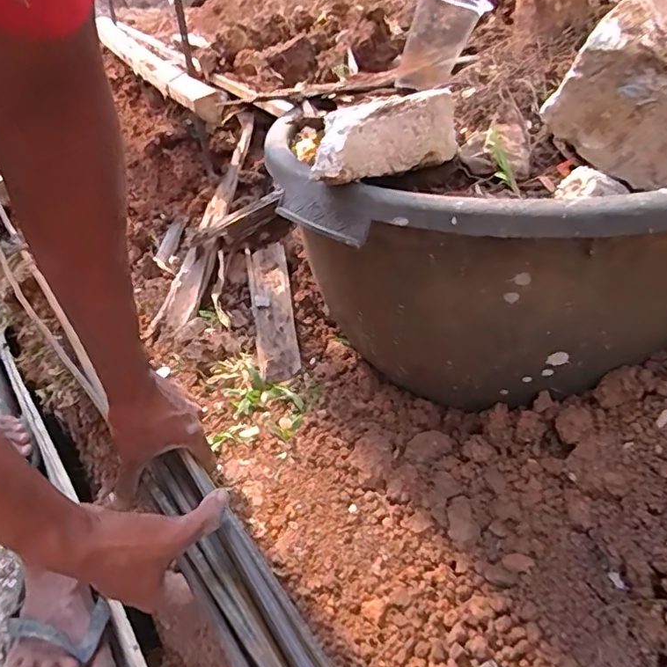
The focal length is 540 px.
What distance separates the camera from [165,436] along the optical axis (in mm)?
506

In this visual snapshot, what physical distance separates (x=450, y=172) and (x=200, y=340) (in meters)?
0.440

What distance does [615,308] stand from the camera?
0.423m

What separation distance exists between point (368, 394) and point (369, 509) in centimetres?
12.3

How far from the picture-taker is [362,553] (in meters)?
0.506

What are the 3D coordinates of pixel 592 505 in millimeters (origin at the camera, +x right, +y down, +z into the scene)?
(196, 131, 446)

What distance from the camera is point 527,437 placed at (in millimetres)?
493

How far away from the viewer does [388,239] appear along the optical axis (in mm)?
453

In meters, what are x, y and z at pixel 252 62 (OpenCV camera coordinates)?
(-0.141, -0.458, 0.873)

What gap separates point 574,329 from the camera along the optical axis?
0.439m

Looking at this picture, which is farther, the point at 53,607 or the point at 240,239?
the point at 240,239

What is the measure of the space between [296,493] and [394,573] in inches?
4.85

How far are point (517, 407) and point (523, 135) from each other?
238mm

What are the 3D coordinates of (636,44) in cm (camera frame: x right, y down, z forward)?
(18.7, -18.2, 35.2)

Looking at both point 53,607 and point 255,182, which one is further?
point 255,182

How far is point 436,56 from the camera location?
0.697 metres

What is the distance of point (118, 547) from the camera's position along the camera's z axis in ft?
1.225

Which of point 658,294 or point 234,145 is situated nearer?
point 658,294

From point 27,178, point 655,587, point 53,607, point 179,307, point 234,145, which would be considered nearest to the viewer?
point 27,178

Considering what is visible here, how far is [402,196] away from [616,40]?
0.161 metres

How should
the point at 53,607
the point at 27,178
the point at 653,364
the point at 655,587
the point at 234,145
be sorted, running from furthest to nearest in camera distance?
the point at 234,145
the point at 53,607
the point at 653,364
the point at 655,587
the point at 27,178

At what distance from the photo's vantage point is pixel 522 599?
17.29 inches

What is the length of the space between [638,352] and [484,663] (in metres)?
0.268
